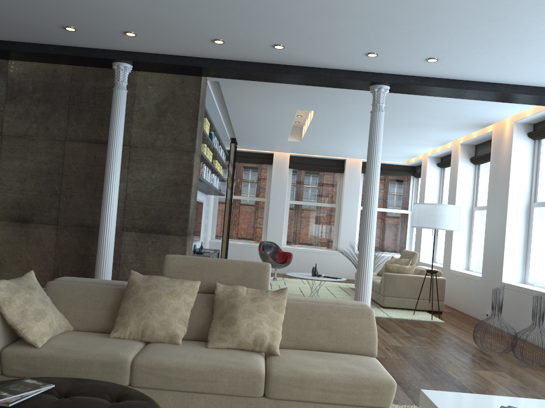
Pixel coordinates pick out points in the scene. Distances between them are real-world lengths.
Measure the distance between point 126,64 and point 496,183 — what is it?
565 centimetres

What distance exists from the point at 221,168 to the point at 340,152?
9.48 feet

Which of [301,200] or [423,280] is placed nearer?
[423,280]

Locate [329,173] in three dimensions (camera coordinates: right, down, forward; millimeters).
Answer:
(1460, -786, 13335)

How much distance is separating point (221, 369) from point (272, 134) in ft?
25.3

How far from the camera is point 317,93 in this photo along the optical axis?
6.86 meters

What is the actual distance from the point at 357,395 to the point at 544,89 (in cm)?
445

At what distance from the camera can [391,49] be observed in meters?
5.01

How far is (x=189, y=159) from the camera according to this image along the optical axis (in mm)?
6110

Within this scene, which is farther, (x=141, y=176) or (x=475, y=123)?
(x=475, y=123)

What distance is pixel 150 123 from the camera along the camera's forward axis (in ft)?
20.1

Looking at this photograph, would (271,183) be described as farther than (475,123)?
Yes

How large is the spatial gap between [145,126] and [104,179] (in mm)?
790

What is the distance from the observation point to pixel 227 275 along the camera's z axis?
12.2 ft

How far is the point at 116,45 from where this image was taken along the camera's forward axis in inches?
219

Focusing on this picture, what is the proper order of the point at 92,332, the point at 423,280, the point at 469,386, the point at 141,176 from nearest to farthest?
the point at 92,332, the point at 469,386, the point at 141,176, the point at 423,280

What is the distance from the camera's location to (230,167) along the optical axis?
1149 cm

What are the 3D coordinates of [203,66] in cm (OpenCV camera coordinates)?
(-76, -152, 572)

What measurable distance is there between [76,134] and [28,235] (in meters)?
1.32

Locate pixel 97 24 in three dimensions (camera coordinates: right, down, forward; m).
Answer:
(-1.68, -1.72, 4.95)

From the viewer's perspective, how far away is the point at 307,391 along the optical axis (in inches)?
118

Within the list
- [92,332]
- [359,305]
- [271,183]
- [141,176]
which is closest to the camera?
[92,332]

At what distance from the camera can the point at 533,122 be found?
7473 millimetres
